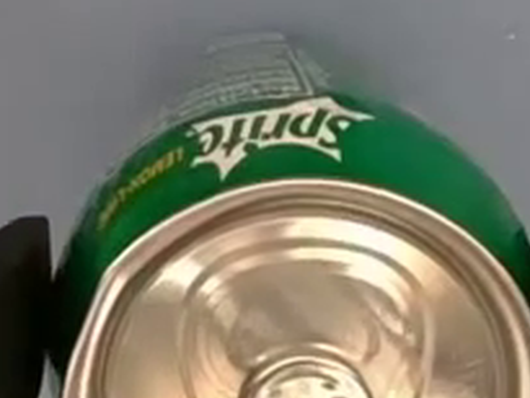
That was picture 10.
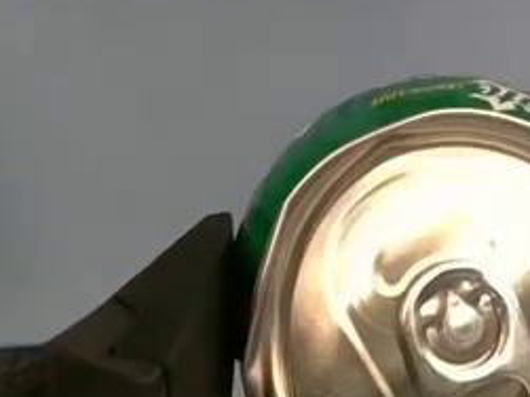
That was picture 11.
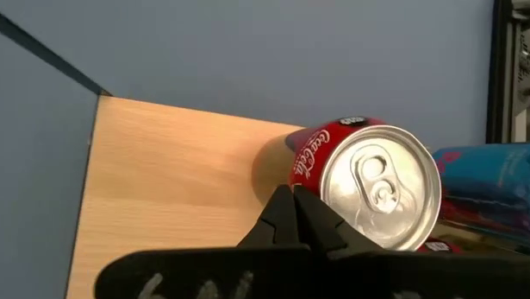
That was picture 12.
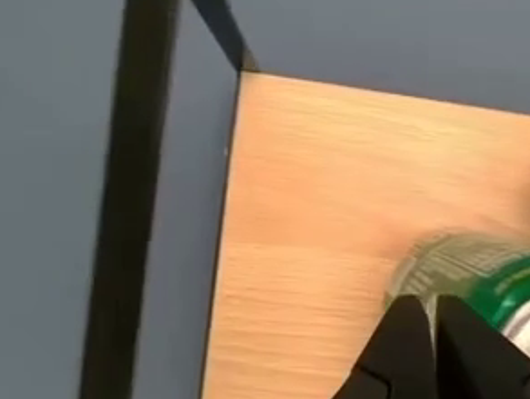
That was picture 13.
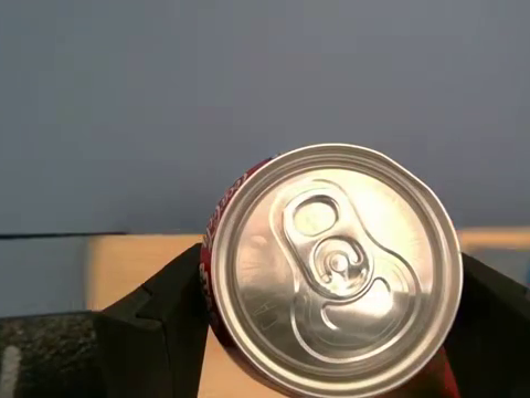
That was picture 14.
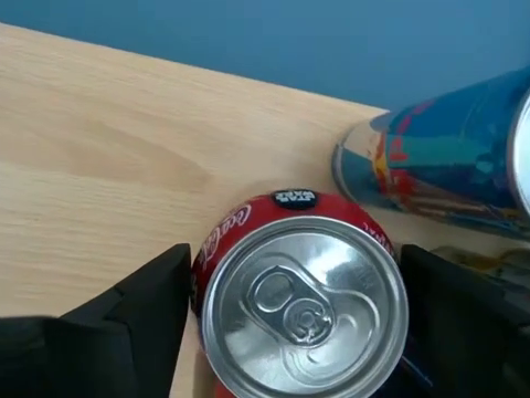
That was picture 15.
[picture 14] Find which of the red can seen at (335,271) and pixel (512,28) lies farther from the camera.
Pixel (512,28).
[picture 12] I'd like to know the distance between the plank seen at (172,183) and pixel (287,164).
0.090 m.
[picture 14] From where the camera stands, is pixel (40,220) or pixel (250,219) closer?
Pixel (250,219).
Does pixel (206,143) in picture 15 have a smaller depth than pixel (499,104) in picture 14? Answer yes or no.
Yes.
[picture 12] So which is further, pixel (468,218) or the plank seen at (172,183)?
The plank seen at (172,183).
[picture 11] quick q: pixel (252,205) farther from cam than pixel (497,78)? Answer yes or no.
No.
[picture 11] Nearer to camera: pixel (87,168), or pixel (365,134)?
Pixel (365,134).
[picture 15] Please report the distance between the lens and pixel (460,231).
0.239 m.
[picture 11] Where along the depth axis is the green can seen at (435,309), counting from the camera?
0.083 m.
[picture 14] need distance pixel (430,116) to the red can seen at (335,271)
0.275 m.
